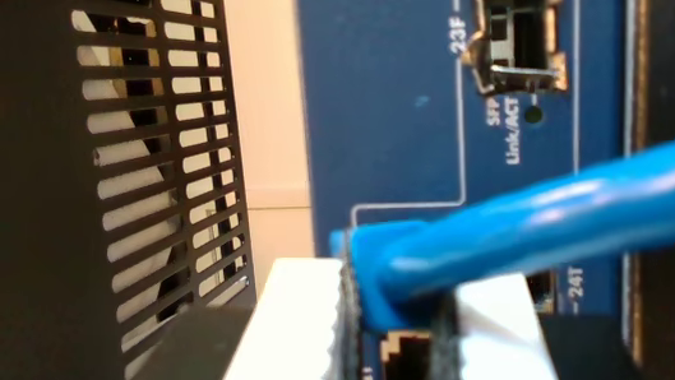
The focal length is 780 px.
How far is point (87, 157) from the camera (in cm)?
34.8
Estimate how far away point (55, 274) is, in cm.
32.0
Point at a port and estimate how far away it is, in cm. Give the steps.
Position in the image: (514, 54)
Endpoints: (474, 36), (558, 32)
Size in the image = √((558 − 474)² + (36 − 32)²) = 84 px
Actual size ≈ 1.2 cm
Distance from the camera = focal length × actual size / size in the image = 780 × 1.2 / 84 = 11.1 cm
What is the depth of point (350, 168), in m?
0.12
